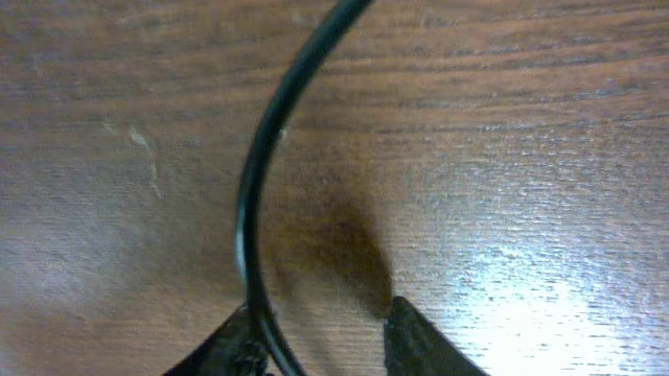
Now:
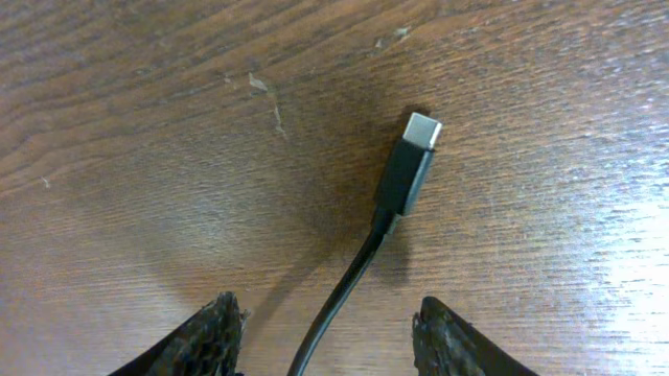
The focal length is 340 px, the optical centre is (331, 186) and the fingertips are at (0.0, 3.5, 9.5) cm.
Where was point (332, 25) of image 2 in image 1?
[222, 106]
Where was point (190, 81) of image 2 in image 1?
[63, 114]
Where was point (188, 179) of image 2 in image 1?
[34, 211]
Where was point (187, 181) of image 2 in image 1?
[32, 213]
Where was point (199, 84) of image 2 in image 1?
[72, 119]
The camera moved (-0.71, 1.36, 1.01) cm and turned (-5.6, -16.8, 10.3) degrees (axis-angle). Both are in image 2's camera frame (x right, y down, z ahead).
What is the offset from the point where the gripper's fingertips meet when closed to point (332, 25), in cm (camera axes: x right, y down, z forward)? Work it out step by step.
Match in image 1: (222, 106)
Lens distortion: small
Without the rotation = (222, 106) rotated by (5.6, 16.8, -10.3) degrees = (308, 87)
Shift in y = 87 - 25 = 62 px
Pixels from centre = 87 - 186 = -99 px
Depth = (focal length × move down - pixels from centre × move ahead) / shift = (340 × 1.36 - (-99) × 1.01) / 62 = (462.4 - (-99.99)) / 62 = 562.39 / 62 = 9.1 cm
Right of the camera = (x - centre x) × depth / focal length = (332 - 331) × 9.1 / 340 = 0.0 cm
Down from the camera = (y - centre y) × depth / focal length = (25 - 186) × 9.1 / 340 = -4.3 cm
Offset = (right, down, depth) - fingertips = (0.0, -4.3, 9.1) - (0.0, 3.5, 9.5) = (0.0, -7.8, -0.4) cm
Would the fingertips close on that exact spot? no
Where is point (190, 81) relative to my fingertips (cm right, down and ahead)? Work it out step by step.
Match in image 1: (63, 114)
Lens distortion: small
Without the rotation = (63, 114) rotated by (5.6, 16.8, -10.3) degrees = (185, 127)
Shift in y = 127 - 81 = 46 px
Pixels from centre = 127 - 186 = -59 px
Depth = (focal length × move down - pixels from centre × move ahead) / shift = (340 × 1.36 - (-59) × 1.01) / 46 = (462.4 - (-59.59)) / 46 = 521.99 / 46 = 11.3 cm
Right of the camera = (x - centre x) × depth / focal length = (190 - 331) × 11.3 / 340 = -4.7 cm
Down from the camera = (y - centre y) × depth / focal length = (81 - 186) × 11.3 / 340 = -3.5 cm
Offset = (right, down, depth) - fingertips = (-4.7, -3.5, 11.3) - (0.0, 3.5, 9.5) = (-4.7, -7.0, 1.8) cm
Would the fingertips close on that exact spot? no
